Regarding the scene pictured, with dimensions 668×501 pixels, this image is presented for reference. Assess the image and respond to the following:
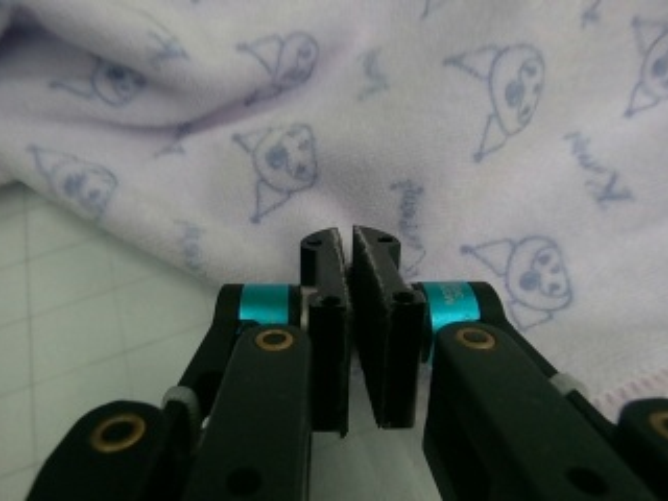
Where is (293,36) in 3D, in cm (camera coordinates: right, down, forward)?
(-1.3, -6.8, 14.3)

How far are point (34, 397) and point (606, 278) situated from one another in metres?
0.15

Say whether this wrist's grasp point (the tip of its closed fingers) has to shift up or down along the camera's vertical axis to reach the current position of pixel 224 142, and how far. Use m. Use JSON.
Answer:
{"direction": "up", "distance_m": 0.040}

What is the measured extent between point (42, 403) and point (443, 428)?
94 mm

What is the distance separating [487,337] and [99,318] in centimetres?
9.7

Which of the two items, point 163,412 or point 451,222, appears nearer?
point 163,412

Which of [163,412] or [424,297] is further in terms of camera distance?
[424,297]

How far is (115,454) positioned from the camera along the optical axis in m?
0.05

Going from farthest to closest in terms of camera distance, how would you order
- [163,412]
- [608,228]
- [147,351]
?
1. [608,228]
2. [147,351]
3. [163,412]

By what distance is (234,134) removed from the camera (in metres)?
0.14

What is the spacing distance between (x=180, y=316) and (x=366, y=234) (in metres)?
0.05

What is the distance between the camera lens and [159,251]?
0.350ft

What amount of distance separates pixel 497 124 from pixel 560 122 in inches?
0.81

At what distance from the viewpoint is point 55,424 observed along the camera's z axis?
0.335ft

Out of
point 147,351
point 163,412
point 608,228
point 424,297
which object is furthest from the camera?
point 608,228

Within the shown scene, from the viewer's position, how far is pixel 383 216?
130 millimetres

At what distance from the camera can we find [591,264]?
0.430ft

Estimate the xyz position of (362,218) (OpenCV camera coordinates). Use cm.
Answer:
(0.8, -0.9, 13.0)

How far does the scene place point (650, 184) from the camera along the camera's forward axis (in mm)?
140

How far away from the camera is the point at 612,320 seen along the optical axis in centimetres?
12.2

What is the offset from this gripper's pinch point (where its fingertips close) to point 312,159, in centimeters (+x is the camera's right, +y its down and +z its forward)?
(-0.6, -3.3, 2.3)

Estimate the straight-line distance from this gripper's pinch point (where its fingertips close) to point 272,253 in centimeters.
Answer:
1.9

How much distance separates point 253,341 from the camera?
0.228 ft

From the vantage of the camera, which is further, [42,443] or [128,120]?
[128,120]

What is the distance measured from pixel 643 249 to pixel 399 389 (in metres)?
0.09

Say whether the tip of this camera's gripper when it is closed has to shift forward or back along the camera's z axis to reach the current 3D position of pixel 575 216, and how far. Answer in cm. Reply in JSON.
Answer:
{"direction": "forward", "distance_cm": 2.5}

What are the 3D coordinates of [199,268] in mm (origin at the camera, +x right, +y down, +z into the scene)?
(-32, 4, 105)
